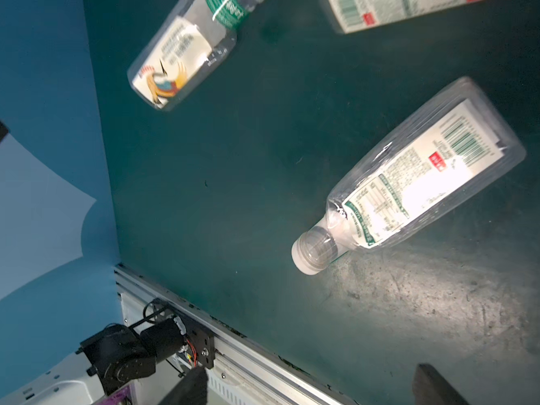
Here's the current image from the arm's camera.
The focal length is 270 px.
- If you cut the photo vertically between the slotted metal rail at [293, 404] and the white-capped bottle at [411, 176], would the white-capped bottle at [411, 176] be on the left-hand piece?
= no
- If the slotted metal rail at [293, 404] is handed over to where the white-capped bottle at [411, 176] sits, which way does it travel in the image, left or right?
= right
- Does `assert z(the white-capped bottle at [411, 176]) >= z(the slotted metal rail at [293, 404])` pass, with z the distance along the camera's optical axis?
= no
- If you crop this photo from the bottom edge upward, is the white-capped bottle at [411, 176] the last of the two to be cut away, compared with the slotted metal rail at [293, 404]?
= yes
